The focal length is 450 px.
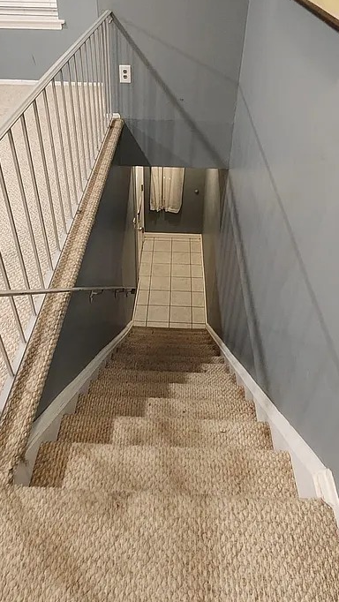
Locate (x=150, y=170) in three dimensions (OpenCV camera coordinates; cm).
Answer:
(-27, -186, 617)

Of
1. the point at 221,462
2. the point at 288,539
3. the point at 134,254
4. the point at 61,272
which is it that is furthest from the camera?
the point at 134,254

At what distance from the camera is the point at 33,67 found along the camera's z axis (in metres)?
3.69

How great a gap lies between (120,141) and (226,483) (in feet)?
8.28

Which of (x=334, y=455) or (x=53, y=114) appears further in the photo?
(x=53, y=114)

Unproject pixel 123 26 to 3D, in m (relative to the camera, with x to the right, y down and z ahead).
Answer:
(-0.29, -1.73, 2.63)

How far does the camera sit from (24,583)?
107 cm

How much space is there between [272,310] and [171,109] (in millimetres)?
1789

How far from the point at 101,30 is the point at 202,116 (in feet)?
2.86

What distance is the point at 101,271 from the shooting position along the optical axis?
3082mm

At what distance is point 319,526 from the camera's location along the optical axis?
1201 mm

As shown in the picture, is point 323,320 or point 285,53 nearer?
point 323,320

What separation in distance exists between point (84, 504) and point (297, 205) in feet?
3.60

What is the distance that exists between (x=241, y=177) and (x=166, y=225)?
3.97m

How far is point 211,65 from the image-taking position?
9.02ft

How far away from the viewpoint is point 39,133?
1.59m

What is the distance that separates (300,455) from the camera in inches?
58.9

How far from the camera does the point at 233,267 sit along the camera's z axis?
325cm

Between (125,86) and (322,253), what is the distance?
2.25m

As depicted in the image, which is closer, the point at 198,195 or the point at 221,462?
the point at 221,462

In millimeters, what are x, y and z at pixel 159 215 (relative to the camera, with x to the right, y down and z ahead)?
(-153, -1309, 6652)

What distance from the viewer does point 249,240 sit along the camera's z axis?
2.55 m

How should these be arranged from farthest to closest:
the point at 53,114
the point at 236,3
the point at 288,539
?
the point at 53,114 → the point at 236,3 → the point at 288,539
